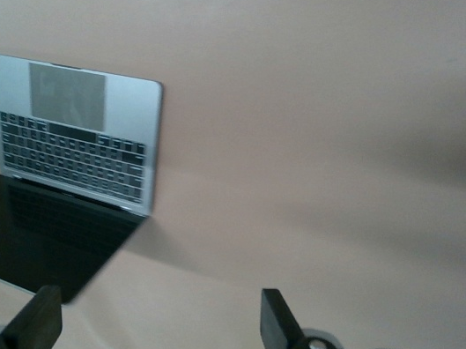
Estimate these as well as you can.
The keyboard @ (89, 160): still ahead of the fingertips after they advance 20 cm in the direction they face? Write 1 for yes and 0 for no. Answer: 1
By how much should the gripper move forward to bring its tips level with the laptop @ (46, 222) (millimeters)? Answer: That'd be 337 mm.
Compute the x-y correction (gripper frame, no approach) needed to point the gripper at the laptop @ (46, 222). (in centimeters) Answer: The gripper should go 19.3 cm left and 5.5 cm down.
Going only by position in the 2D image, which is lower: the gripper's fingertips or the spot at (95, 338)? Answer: The spot at (95, 338) is lower in the 2D image.
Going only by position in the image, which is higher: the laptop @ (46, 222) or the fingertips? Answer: In the image, the laptop @ (46, 222) appears higher than the fingertips.
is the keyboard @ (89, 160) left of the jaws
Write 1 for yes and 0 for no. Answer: 1
